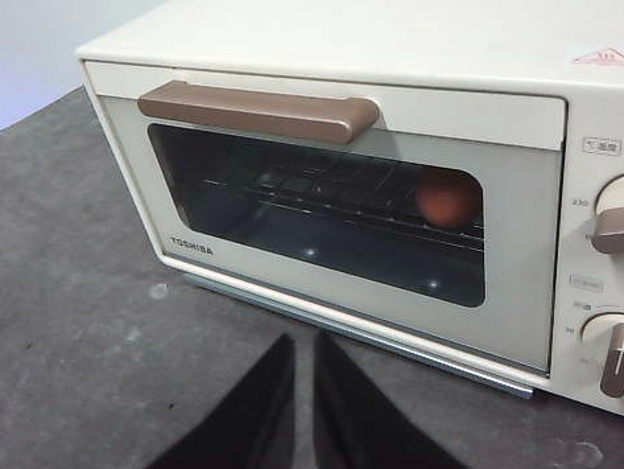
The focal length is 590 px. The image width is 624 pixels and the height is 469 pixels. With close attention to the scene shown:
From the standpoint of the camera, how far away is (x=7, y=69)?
3.572 ft

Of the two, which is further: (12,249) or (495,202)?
(12,249)

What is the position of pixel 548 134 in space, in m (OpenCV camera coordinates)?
(0.093, -0.040, 0.236)

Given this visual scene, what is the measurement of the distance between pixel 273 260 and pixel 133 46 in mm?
159

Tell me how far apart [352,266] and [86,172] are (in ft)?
1.41

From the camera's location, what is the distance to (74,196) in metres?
0.63

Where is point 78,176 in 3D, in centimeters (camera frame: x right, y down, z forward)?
(-26.2, -6.5, 66.2)

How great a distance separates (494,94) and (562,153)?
0.04 metres

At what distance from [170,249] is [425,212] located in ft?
0.75

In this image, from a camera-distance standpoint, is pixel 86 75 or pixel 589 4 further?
pixel 86 75

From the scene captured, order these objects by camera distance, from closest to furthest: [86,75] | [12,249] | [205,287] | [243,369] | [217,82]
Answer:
[217,82]
[86,75]
[243,369]
[205,287]
[12,249]

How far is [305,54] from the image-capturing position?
29.0 cm

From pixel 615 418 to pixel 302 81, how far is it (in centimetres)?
24.8

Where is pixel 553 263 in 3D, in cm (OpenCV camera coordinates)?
(11.0, 1.3, 27.4)

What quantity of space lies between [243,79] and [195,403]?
21.1 cm

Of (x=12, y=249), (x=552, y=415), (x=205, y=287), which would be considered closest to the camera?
(x=552, y=415)

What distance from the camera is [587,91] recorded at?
21.9 centimetres

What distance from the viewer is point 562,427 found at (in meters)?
0.34

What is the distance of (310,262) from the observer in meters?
0.38

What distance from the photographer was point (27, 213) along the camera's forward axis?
615 millimetres

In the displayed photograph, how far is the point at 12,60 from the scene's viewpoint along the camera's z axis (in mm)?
1067

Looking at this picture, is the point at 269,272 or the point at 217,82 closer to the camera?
the point at 217,82

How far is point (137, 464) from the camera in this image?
36.0 centimetres
